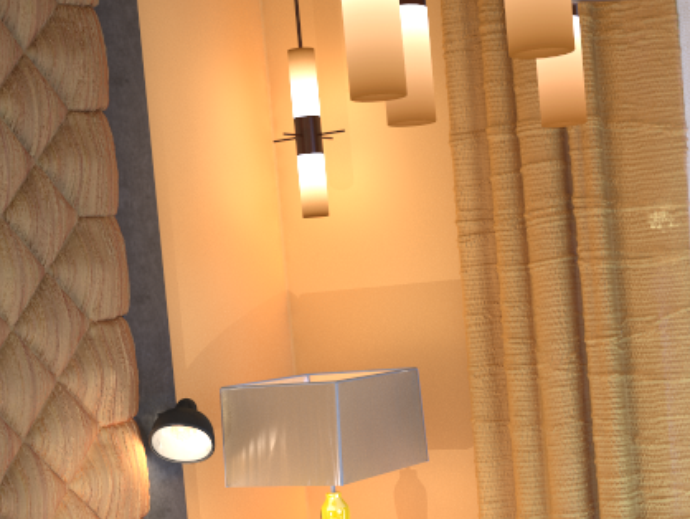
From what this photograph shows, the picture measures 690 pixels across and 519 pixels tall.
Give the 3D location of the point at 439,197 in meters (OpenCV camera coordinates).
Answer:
(0.31, -0.20, 4.73)

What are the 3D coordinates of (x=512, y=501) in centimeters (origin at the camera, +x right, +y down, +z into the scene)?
(52, 74, 445)

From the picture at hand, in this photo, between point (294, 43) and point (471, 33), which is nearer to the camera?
point (471, 33)

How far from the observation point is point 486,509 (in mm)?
4433

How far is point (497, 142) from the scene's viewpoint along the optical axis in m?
4.37

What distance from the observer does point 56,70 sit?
162 inches

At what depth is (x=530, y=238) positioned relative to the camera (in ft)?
14.2

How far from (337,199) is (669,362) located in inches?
52.4

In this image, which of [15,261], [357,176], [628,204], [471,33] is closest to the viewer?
[15,261]

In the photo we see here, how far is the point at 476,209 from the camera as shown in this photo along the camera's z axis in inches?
175

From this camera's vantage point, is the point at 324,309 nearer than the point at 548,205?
No

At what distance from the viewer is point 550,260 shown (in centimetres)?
427

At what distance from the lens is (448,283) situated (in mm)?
4718

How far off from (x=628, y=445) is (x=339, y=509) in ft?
2.92

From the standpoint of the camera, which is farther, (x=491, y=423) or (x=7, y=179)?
(x=491, y=423)

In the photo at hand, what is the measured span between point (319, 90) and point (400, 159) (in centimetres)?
39

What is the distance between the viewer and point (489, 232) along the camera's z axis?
14.7ft

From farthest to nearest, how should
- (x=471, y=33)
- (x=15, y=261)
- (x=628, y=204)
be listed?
(x=471, y=33)
(x=628, y=204)
(x=15, y=261)

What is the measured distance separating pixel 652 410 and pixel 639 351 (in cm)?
18

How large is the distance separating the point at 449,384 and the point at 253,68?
1.26 m

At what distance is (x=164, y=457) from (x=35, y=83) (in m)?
1.11

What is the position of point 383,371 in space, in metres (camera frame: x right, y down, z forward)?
(0.12, 0.35, 4.60)

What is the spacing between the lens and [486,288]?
446 cm
